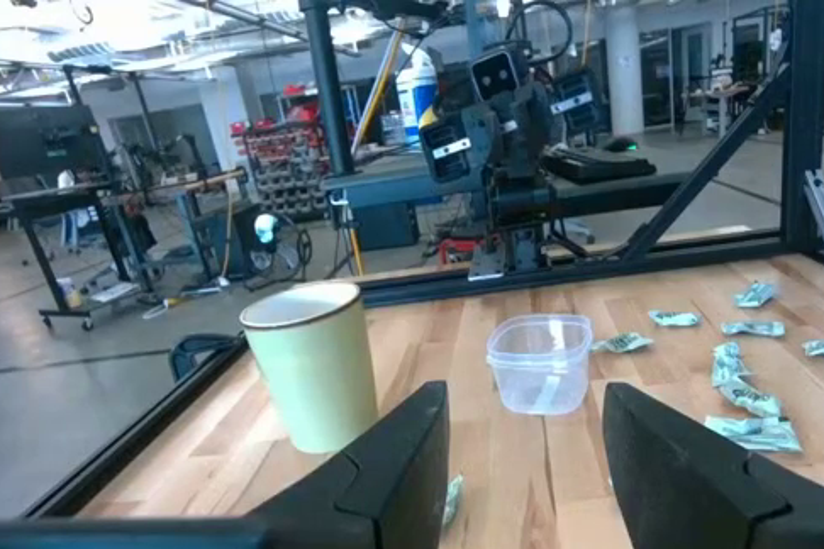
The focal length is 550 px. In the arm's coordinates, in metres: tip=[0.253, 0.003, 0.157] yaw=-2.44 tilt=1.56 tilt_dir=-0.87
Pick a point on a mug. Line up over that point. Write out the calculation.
Mug: pixel (317, 363)
Where the gripper would land: below the image
Gap right in the image ≈ -0.143 m
Gap up in the image ≈ 0.263 m
Image right, in the arm's axes = (cos(yaw), sin(yaw)) = (cos(-2.44), sin(-2.44)) = (-0.764, -0.645)
Image up, in the arm's axes = (-sin(yaw), cos(yaw)) = (0.645, -0.764)
Move = gap right × image right + gap up × image up = -0.143 × (-0.764, -0.645) + 0.263 × (0.645, -0.764) = (0.279, -0.109) m
Target = tip + move = (0.253, 0.003) + (0.279, -0.109) = (0.532, -0.106) m
Length of the move = √(0.279² + (-0.109)²) = 0.300 m
Lined up already (within 0.02 m)? 0.300 ≥ 0.02, so no
